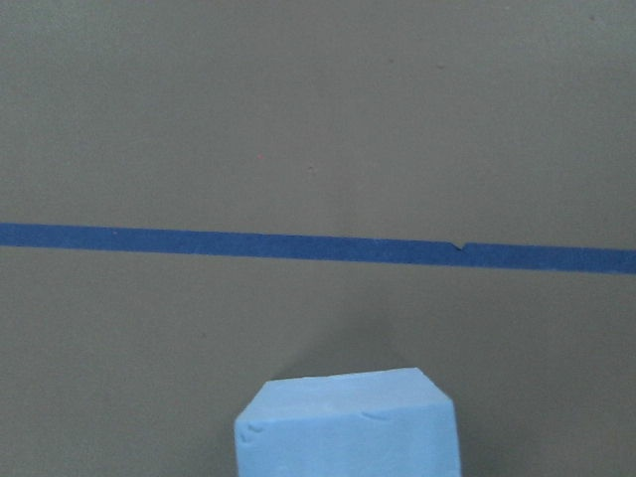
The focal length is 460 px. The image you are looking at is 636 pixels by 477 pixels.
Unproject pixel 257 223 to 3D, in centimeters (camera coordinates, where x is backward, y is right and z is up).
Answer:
(-19.7, -2.6, 0.7)

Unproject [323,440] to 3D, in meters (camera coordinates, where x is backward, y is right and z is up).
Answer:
(-0.128, 0.002, -0.056)

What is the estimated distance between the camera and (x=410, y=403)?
0.13 m

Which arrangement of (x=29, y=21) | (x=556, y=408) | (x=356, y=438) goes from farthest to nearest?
(x=29, y=21) → (x=556, y=408) → (x=356, y=438)

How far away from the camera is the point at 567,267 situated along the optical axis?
189 mm

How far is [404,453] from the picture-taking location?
5.02 inches

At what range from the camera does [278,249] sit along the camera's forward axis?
0.640ft

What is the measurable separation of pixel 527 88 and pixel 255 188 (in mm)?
123

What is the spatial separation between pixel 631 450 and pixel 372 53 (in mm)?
194

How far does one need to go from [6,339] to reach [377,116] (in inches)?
7.31

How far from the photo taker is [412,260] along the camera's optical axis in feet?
0.63

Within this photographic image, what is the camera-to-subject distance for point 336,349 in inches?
7.49

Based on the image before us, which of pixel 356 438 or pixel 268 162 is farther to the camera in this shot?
pixel 268 162

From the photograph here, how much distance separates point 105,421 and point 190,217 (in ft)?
0.30

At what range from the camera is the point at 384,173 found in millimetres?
196

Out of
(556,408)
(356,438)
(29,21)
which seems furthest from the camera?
(29,21)

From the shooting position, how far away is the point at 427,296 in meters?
0.19

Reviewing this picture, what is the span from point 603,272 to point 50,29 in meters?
0.26

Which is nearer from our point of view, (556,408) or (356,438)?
(356,438)

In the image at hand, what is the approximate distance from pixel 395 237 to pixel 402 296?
0.03 metres

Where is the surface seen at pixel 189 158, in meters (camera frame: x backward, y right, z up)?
(-0.201, -0.056, 0.036)

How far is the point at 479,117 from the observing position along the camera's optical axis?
0.644ft

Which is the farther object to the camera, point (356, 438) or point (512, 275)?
point (512, 275)
